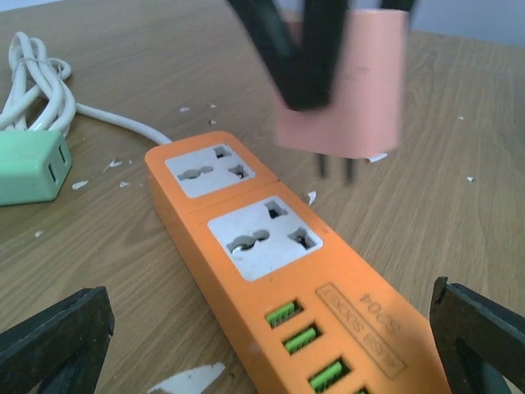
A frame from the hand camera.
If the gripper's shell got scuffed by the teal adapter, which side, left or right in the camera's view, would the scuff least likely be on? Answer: Right.
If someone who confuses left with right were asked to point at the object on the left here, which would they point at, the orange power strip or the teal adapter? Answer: The orange power strip.
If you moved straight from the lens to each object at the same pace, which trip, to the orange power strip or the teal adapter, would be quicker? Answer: The orange power strip.
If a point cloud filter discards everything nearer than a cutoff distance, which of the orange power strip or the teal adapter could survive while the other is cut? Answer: The teal adapter.
